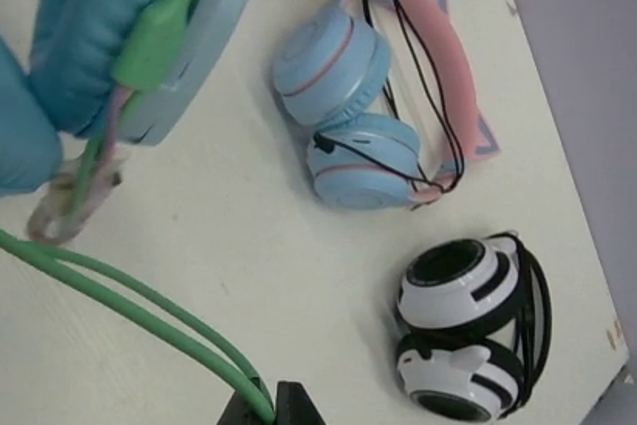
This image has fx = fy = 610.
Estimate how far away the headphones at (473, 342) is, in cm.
49.2
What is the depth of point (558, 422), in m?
0.676
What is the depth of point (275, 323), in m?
0.463
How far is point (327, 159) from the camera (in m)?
0.420
